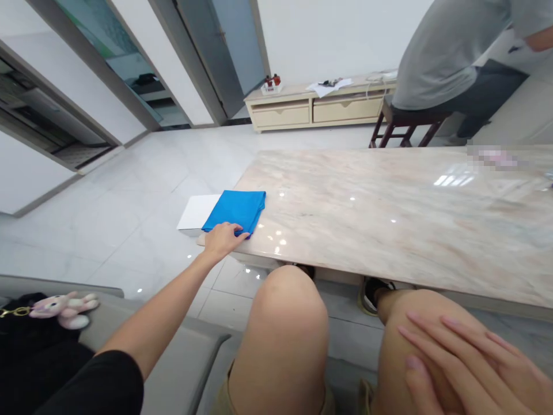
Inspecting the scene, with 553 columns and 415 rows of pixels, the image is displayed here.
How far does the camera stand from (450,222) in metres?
0.518

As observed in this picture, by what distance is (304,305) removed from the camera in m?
0.246

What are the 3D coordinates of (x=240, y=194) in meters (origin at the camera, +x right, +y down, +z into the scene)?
(-0.136, -0.062, 0.666)

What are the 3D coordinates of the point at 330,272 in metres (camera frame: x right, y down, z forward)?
(0.225, 0.366, 0.769)

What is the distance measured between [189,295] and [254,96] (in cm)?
211.1

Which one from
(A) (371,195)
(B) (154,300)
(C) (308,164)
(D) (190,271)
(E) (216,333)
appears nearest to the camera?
(B) (154,300)

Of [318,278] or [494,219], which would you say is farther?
[318,278]

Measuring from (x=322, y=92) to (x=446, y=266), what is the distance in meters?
1.885

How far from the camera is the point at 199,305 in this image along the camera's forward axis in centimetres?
86.0

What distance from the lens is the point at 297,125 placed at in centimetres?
190.1

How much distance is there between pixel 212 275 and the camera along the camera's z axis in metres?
0.923

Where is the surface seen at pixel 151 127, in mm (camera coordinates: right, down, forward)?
(-2032, -1723, 2825)

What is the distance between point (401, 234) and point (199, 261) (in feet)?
1.731

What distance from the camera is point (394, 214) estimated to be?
1.827 feet

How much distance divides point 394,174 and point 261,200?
499 millimetres

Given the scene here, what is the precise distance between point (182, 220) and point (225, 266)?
45.4 cm

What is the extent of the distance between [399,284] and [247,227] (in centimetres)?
59.0

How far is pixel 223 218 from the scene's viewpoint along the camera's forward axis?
2.011 feet

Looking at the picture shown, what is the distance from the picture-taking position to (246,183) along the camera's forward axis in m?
0.781

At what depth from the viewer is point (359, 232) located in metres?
0.524

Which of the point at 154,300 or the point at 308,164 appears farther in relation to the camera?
the point at 308,164

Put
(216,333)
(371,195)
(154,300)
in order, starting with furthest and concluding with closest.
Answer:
(371,195)
(216,333)
(154,300)

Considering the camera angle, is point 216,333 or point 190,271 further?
point 216,333
